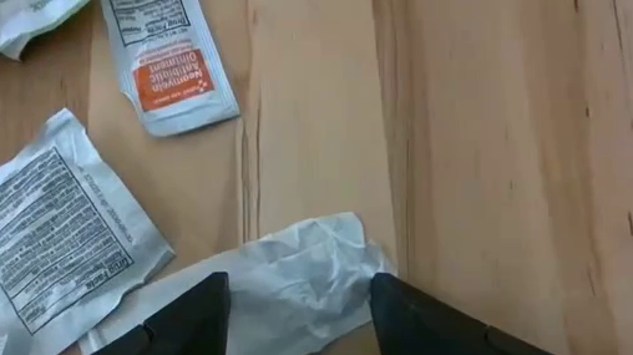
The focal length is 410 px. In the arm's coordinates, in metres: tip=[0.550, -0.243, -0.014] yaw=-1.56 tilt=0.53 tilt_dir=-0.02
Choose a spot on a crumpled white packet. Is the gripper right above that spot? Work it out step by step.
Crumpled white packet: at (293, 293)
Where the gripper would land: (302, 298)
Gap right in the picture ≈ -0.003 m
Gap up in the picture ≈ 0.001 m
Picture right, in the arm's axes = (cos(yaw), sin(yaw)) = (cos(-1.56), sin(-1.56)) = (0.011, -1.000)
Picture up, in the arm's axes = (-sin(yaw), cos(yaw)) = (1.000, 0.011)
Move = gap right × picture right + gap up × picture up = -0.003 × (0.011, -1.000) + 0.001 × (1.000, 0.011) = (0.001, 0.003) m
Goal = tip + move = (0.550, -0.243) + (0.001, 0.003) = (0.551, -0.240) m
Distance to move = √(0.001² + 0.003²) = 0.003 m
Lined up (within 0.02 m)? 0.003 < 0.02, so yes
